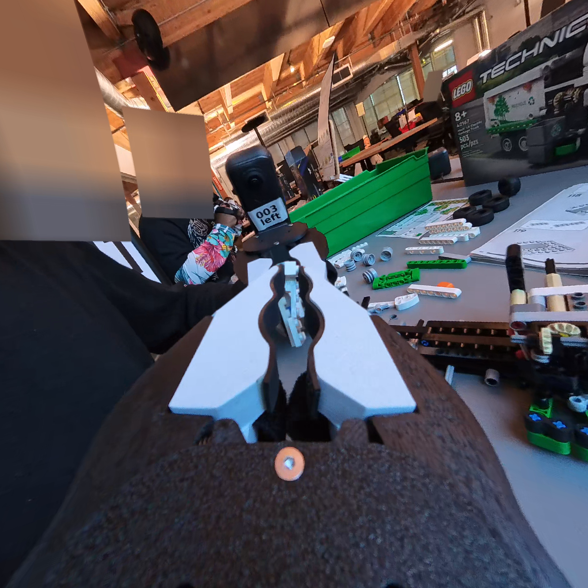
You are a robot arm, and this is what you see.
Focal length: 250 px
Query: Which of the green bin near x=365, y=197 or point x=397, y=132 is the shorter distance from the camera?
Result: The green bin near x=365, y=197
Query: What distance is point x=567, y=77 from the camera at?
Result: 312 millimeters
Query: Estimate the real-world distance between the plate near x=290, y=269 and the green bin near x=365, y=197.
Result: 415 millimeters
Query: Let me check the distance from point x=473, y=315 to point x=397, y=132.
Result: 6086 millimeters
